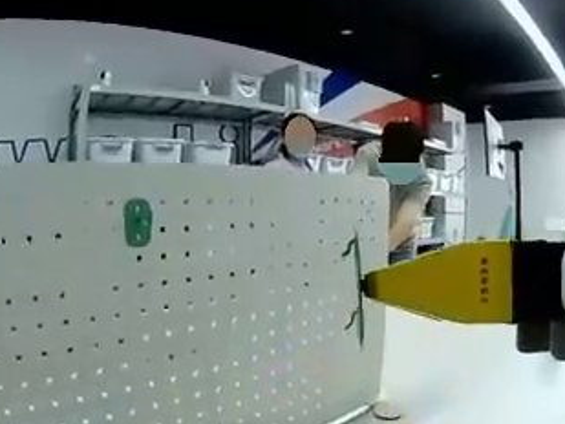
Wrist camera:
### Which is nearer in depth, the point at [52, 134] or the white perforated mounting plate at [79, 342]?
The white perforated mounting plate at [79, 342].

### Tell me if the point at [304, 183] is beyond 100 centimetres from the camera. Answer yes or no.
No.

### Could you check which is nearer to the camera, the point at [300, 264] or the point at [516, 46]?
The point at [300, 264].

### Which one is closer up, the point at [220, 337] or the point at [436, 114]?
The point at [220, 337].

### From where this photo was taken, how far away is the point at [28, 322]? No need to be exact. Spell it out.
Twenty-seven centimetres.

